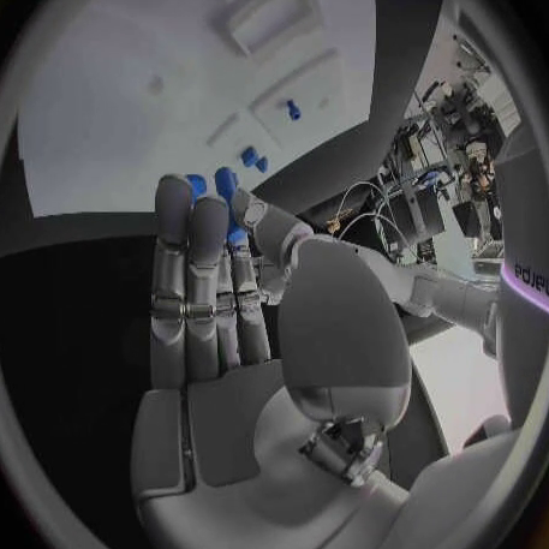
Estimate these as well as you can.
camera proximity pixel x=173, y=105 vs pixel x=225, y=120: pixel x=173, y=105
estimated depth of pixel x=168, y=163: 163 millimetres
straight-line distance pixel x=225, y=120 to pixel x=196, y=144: 45 millimetres
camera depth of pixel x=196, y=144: 161 millimetres
